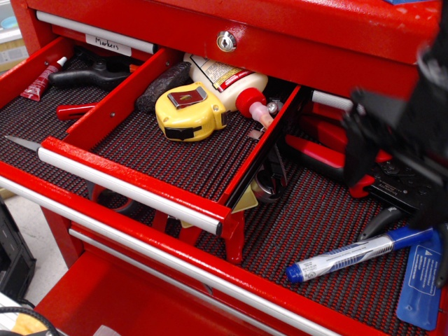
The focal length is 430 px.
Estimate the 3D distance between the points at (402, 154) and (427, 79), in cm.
6.4
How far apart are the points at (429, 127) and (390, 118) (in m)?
0.025
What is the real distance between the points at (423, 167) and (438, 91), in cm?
5.7
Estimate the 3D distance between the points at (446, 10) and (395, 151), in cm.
9.3
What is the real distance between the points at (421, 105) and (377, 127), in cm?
4.6
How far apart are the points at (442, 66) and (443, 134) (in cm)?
3.9
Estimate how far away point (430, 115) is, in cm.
23.2
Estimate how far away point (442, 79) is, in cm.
20.7
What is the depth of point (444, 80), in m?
0.207
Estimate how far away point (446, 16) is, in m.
0.203
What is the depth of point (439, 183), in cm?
25.7
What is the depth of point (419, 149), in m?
0.264
